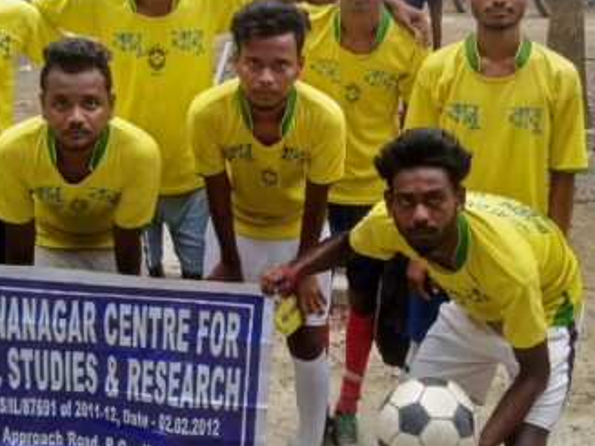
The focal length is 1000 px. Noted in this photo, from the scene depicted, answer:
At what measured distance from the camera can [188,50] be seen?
3371 millimetres

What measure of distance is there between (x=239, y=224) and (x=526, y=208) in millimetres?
956

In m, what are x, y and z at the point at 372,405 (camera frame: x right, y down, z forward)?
(0.29, 0.69, 3.88)

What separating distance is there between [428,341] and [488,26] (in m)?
0.95

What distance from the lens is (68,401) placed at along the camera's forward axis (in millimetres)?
3017

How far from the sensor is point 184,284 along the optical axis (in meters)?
2.88

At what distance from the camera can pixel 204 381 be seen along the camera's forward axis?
2.97 m

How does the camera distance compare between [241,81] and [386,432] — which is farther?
[241,81]

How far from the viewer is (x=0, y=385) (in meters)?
3.03

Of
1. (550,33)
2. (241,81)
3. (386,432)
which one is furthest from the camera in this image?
(550,33)

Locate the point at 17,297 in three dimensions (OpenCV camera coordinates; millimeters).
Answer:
(-827, 218, 2943)

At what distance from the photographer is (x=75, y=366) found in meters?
2.99

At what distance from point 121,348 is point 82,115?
27.7 inches

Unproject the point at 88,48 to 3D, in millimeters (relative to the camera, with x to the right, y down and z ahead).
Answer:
(-592, -494, 2781)

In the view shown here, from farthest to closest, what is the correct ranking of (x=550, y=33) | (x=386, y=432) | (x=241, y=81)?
(x=550, y=33), (x=241, y=81), (x=386, y=432)

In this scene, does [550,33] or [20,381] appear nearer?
[20,381]

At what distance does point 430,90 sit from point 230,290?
886 mm

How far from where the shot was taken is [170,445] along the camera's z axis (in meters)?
3.01

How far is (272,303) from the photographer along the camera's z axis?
2897 mm

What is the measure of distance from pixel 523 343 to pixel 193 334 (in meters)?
0.98

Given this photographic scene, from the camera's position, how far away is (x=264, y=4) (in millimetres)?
2868

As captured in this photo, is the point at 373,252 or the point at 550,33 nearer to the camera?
the point at 373,252

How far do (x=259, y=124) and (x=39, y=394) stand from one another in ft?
3.43
